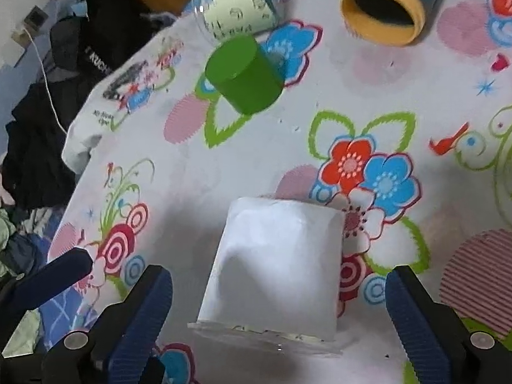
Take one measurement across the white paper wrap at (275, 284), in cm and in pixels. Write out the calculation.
True size ≈ 6.5 cm
Edges: (269, 343), (284, 199)
Size in pixels = √((284 - 269)² + (343 - 199)²) = 145 px
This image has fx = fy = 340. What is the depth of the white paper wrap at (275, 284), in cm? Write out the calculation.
Distance = focal length · true size / size in pixels = 340 · 6.5 / 145 = 15.2 cm
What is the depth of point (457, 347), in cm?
7.0
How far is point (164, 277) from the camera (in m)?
0.109
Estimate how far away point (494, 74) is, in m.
0.197
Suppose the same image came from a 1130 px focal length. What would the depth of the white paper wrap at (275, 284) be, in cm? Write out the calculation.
Distance = focal length · true size / size in pixels = 1130 · 6.5 / 145 = 50.7 cm
